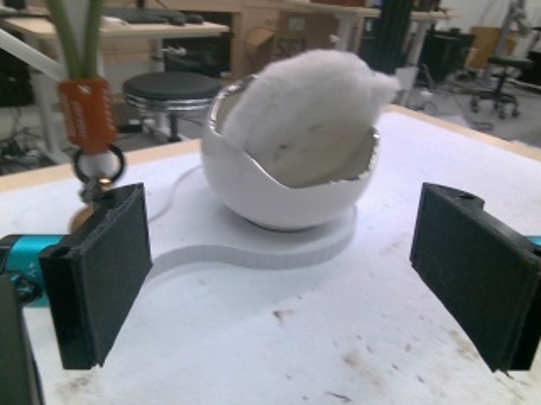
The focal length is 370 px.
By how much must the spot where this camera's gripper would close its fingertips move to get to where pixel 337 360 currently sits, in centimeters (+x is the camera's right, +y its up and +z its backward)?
(3.6, -8.4, -10.0)

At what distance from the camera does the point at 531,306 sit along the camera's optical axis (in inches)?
2.72

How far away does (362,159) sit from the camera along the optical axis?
287 millimetres

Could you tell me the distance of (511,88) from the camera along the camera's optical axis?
3919mm

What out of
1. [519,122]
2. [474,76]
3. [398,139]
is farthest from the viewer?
[474,76]

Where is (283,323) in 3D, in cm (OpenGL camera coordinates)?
(0.8, -7.6, -23.3)

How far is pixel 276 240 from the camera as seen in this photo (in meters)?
0.283

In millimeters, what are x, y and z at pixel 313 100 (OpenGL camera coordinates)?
(26, 63, -229)

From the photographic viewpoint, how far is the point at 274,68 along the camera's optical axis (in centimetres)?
21.7

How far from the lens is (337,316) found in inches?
9.56

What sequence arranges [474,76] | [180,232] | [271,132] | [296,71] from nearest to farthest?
[296,71] → [271,132] → [180,232] → [474,76]

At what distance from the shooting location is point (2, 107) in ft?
7.185

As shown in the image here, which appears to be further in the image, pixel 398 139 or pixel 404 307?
pixel 398 139

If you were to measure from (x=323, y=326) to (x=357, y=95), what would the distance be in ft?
0.496

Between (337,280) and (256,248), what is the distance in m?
0.064

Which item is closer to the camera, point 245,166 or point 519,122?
point 245,166

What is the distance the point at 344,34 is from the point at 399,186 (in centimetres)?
233.4

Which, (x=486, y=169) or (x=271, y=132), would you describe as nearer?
(x=271, y=132)

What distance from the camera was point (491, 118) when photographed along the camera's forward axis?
10.280 feet

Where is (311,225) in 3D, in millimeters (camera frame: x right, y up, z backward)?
(30, -17, -276)

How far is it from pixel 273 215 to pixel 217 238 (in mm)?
48

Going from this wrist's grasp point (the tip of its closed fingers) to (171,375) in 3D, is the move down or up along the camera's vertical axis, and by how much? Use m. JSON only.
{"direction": "down", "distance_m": 0.085}

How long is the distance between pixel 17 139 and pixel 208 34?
1095mm

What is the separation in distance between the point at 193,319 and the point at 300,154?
0.147m

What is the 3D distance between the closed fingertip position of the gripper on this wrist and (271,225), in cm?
16.1

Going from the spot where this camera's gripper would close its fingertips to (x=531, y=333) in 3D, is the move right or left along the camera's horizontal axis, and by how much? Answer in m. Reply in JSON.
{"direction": "right", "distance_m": 0.046}

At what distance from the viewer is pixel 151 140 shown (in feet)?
6.665
